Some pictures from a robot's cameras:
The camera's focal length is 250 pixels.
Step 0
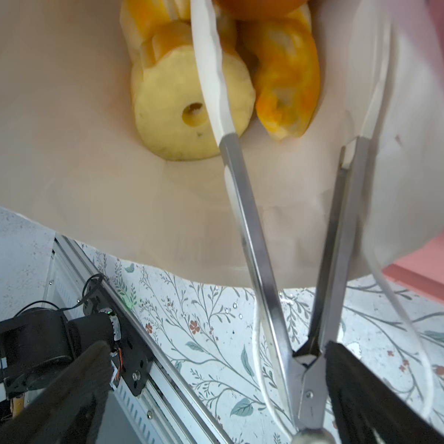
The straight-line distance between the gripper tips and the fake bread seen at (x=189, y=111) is 0.14 meters.
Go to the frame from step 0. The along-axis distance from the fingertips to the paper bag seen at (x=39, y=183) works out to 0.06 meters.
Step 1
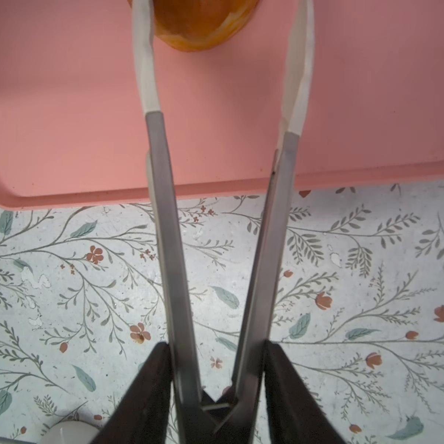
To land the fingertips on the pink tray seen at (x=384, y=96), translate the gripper 0.11 meters to the right, 0.08 meters up and 0.12 meters forward.
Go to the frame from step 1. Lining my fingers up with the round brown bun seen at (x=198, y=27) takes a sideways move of 0.01 meters to the left.
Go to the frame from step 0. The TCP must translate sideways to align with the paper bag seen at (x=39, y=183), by 0.09 meters to the left.
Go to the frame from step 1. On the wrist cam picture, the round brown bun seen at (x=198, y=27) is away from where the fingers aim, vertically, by 0.12 meters up.
